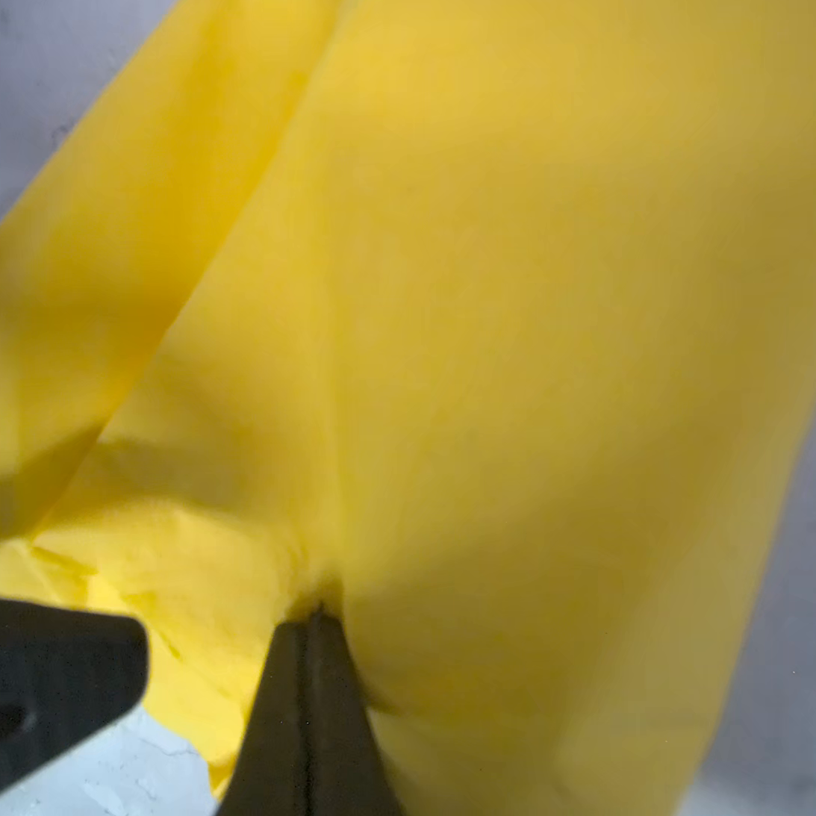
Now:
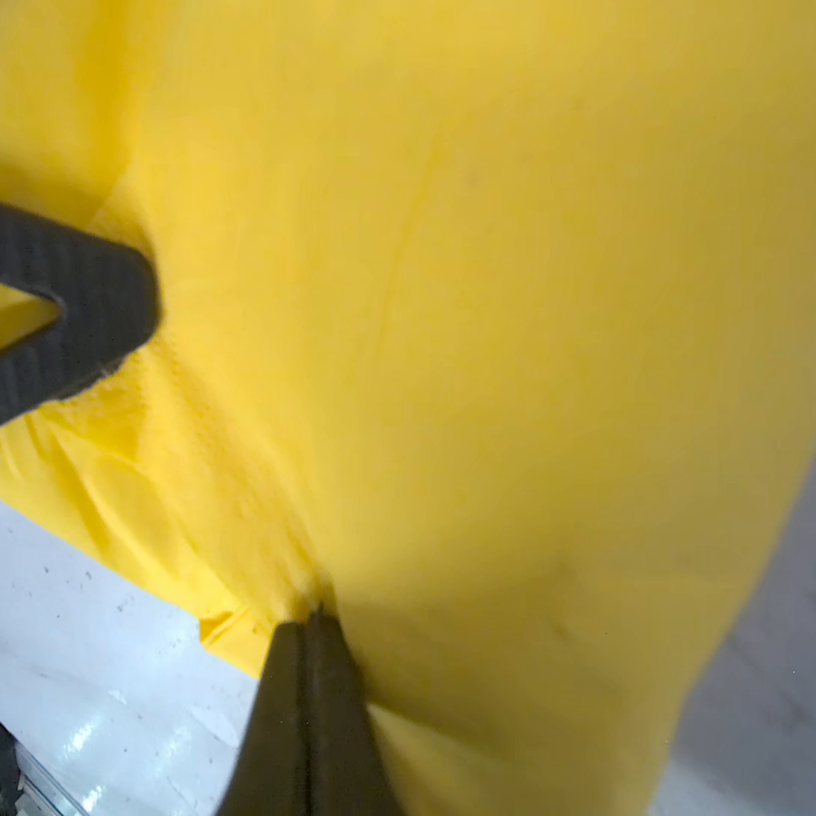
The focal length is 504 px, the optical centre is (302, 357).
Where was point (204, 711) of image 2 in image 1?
[93, 794]
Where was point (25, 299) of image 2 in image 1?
moved
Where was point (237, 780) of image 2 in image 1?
on the gripper
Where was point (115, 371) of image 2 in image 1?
moved
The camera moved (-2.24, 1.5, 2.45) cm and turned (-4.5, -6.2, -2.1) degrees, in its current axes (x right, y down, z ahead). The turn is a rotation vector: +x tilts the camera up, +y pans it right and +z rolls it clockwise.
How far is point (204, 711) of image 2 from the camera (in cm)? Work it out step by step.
Match in image 1: (93, 794)
Lens distortion: small, but non-square pixels can throw off triangulation
Estimated depth ≈ 14.1 cm
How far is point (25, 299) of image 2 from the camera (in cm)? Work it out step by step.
Match in image 1: it moved, so can't triangulate
Estimated depth ≈ 8.0 cm
